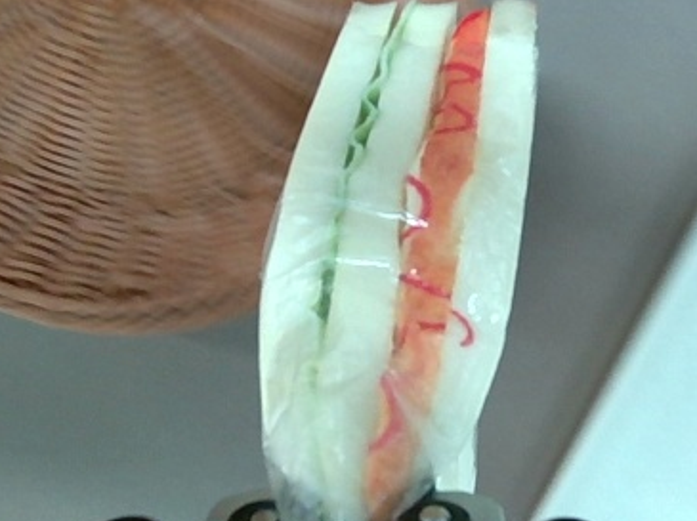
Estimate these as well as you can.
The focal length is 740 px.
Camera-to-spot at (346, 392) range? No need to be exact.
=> 5 inches
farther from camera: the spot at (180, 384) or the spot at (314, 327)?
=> the spot at (180, 384)
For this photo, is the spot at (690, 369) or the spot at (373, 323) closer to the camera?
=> the spot at (373, 323)
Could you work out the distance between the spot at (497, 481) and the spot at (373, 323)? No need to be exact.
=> 11 inches
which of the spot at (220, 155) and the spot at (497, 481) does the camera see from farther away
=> the spot at (497, 481)
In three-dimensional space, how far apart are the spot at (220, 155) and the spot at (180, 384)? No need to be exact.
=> 5 inches
